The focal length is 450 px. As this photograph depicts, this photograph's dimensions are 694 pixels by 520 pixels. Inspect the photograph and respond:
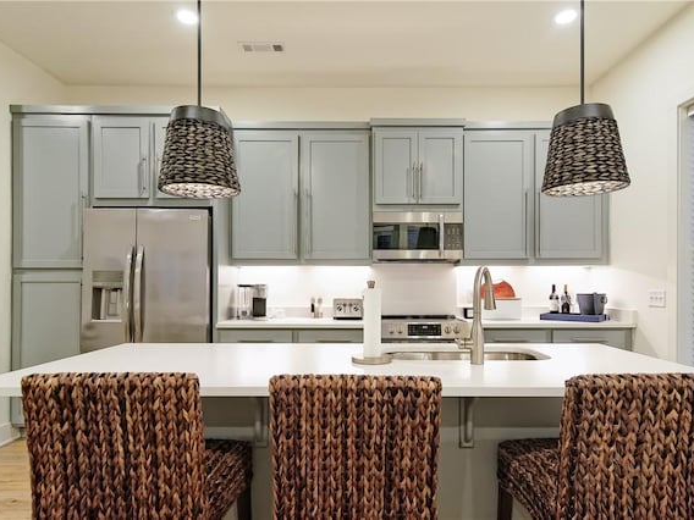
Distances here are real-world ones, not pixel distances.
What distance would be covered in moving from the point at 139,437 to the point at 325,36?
9.40ft

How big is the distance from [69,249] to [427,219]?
2761 millimetres

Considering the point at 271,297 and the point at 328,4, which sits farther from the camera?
the point at 271,297

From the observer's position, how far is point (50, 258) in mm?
3474

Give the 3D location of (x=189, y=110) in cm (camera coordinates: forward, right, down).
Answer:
(170, -58, -56)

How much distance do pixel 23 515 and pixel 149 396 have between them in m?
1.99

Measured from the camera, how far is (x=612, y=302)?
3569 mm

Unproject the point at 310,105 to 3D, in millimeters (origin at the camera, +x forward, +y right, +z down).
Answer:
(4027, -319, -1382)

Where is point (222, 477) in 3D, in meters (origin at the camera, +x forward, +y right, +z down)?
(1.49, -0.41, 0.72)

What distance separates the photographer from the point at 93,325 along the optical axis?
3310 millimetres

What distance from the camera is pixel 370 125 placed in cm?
366

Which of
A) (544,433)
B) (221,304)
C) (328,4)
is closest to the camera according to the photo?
(544,433)

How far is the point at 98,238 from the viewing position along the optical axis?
331 centimetres

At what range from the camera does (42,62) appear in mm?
3703

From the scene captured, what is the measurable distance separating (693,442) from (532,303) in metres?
2.90

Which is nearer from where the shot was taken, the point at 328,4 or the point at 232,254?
the point at 328,4

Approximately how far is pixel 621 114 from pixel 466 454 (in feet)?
10.0

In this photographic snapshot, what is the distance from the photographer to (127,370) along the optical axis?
1700 mm

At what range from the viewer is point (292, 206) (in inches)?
144

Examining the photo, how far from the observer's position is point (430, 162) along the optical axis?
3.63 metres

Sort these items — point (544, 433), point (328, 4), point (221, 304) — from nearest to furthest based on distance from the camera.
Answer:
1. point (544, 433)
2. point (328, 4)
3. point (221, 304)

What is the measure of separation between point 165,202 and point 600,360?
302cm

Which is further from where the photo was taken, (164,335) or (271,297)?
(271,297)
